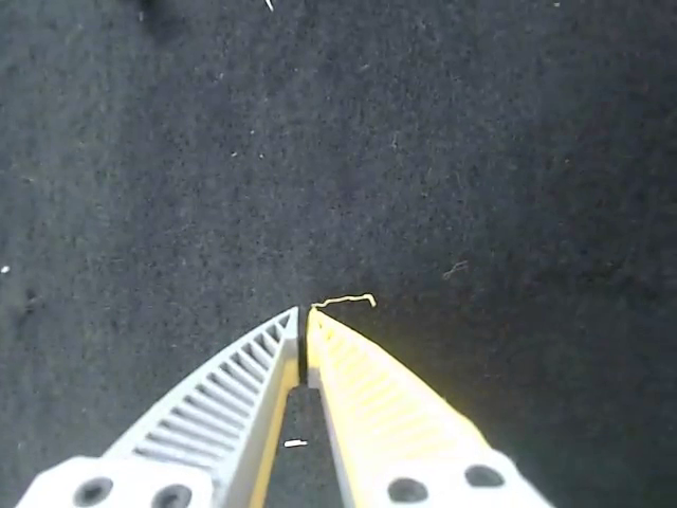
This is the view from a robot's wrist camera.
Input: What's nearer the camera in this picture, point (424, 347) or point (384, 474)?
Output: Point (384, 474)
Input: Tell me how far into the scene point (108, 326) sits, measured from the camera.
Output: 14.4 cm
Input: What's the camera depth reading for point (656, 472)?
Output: 12.2 cm
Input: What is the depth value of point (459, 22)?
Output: 13.6 cm
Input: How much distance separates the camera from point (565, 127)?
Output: 13.1 cm
